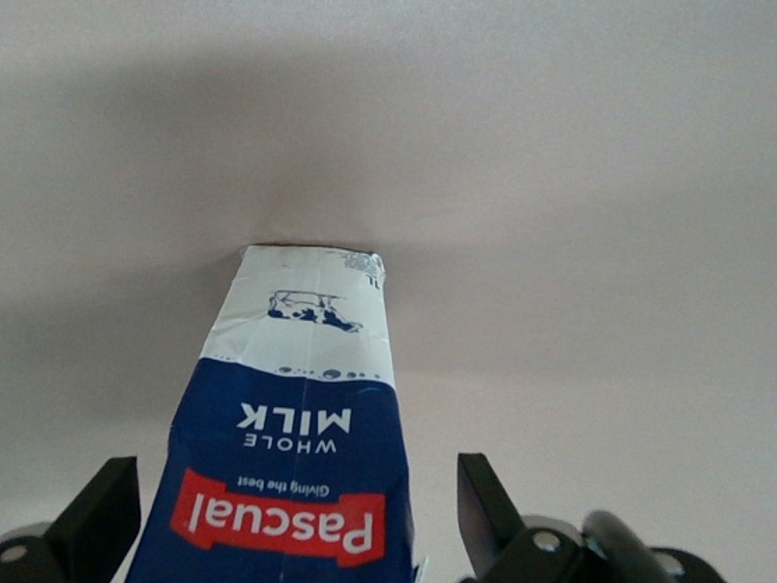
camera image wise should i go up or down to be aiming at the carton @ (x=289, y=405) Answer: up
State the lateral offset of the carton @ (x=289, y=405) with respect to the gripper tips. [inches] Answer: left: 0.1
Depth reading at the carton @ (x=289, y=405), in inches? Digits only. Answer: 6.5
